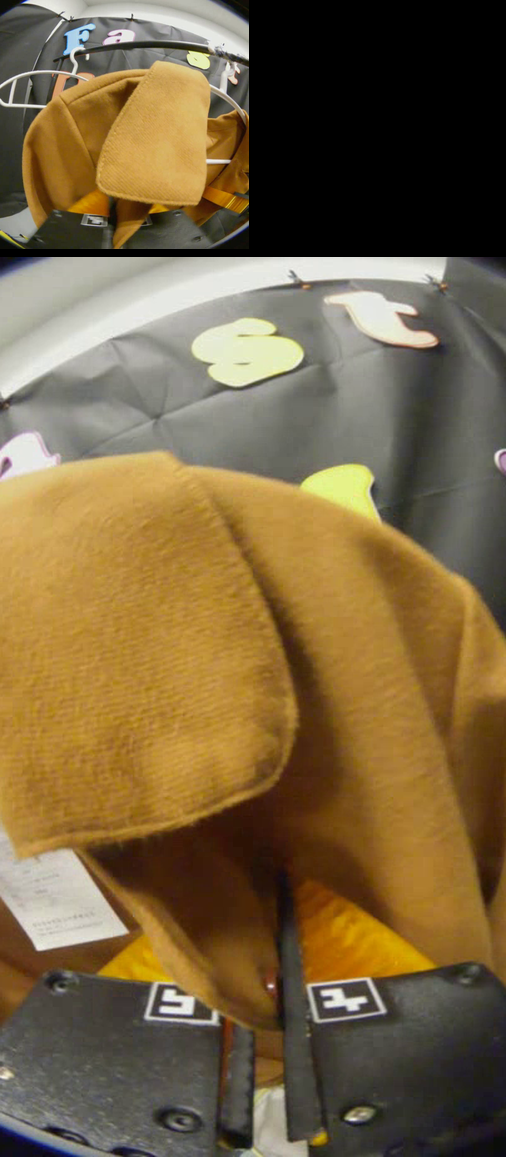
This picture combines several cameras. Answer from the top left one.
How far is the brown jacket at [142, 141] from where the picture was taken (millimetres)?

roughly 57 mm

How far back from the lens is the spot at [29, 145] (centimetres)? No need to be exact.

roughly 8 cm

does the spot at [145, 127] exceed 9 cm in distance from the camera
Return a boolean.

false

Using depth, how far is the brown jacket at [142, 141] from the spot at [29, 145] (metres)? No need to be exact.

roughly 0.09 m

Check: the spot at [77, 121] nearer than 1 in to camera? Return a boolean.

false

